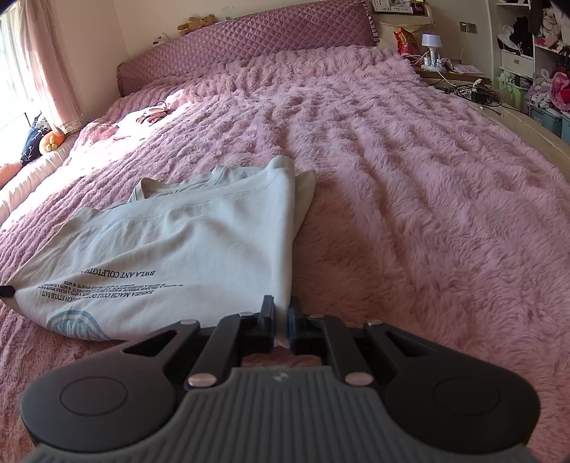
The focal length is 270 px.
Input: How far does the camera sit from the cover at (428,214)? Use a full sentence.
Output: As far as I can tell, the cover at (428,214) is 26.2 cm from the camera.
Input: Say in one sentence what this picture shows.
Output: A black robotic gripper is at a piece of light grey fabric lying on a bed with a crinkled pink cover.
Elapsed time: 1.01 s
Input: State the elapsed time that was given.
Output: 1.01 s
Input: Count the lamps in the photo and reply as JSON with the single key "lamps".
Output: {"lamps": 1}
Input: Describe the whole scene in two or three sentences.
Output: A bed with a crinkled pinkish-mauve cover and a padded headboard fills most of a bedroom, and a pale grey piece of fabric lies on top of it. A curtain hangs on the left, while a small lamp and shelves with assorted items are on the right. Black gripper fingers reach in from the bottom edge, close to the fabric.
